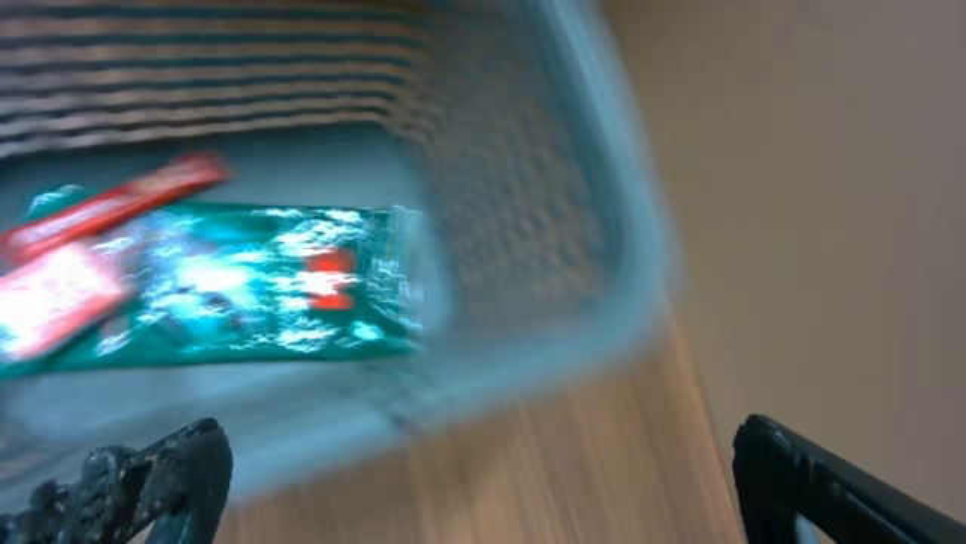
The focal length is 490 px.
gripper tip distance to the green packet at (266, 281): 37.5 centimetres.
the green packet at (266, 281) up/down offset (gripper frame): Down 11.9 centimetres.
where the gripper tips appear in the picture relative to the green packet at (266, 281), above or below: Below.
